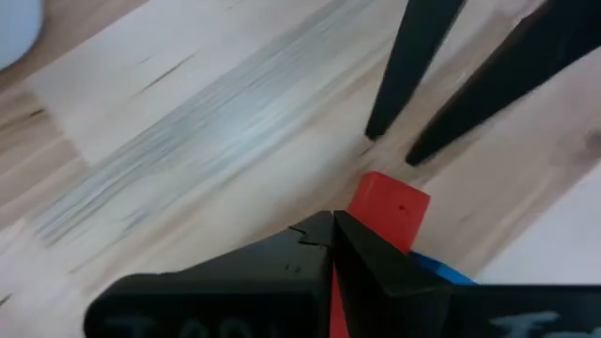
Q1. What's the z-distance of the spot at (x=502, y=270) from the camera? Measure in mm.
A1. Close to 129mm.

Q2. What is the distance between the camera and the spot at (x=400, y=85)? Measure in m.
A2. Somewhere near 0.080m.

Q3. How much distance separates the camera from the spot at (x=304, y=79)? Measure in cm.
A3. Around 12.8cm.

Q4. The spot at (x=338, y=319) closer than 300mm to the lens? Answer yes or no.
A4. Yes

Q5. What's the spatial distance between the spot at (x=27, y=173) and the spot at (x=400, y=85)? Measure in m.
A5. 0.136m

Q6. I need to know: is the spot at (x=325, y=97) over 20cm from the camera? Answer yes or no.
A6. No

